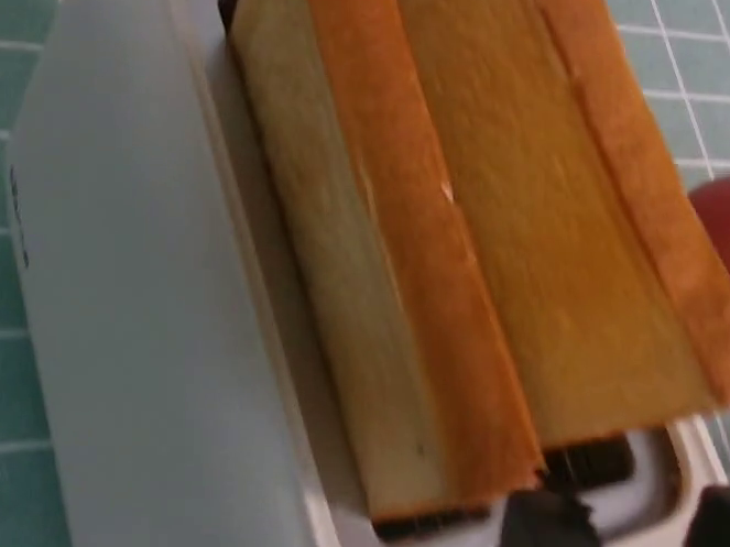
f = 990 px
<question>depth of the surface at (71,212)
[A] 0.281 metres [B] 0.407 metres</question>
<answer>A</answer>
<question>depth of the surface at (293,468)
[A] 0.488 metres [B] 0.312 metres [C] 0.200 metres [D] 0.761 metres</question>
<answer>C</answer>
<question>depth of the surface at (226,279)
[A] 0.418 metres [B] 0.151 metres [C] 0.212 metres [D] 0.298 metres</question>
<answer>C</answer>
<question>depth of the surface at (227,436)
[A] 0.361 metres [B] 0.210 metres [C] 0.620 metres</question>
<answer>B</answer>
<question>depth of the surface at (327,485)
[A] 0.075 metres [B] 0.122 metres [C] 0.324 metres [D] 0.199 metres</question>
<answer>D</answer>
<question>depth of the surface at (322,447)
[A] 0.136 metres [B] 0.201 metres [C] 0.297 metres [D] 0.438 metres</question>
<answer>B</answer>
